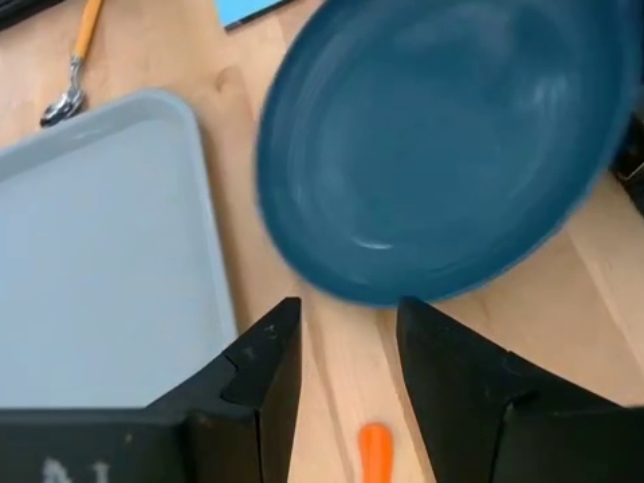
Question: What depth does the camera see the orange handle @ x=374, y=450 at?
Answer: 27.5 centimetres.

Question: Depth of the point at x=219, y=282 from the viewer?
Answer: 31.4 centimetres.

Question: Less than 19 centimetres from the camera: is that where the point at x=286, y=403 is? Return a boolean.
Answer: True

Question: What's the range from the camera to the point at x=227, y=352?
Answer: 7.5 centimetres.

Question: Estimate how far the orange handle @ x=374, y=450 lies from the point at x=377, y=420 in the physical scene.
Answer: 1.8 centimetres.

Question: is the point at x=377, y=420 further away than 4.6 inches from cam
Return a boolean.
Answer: True

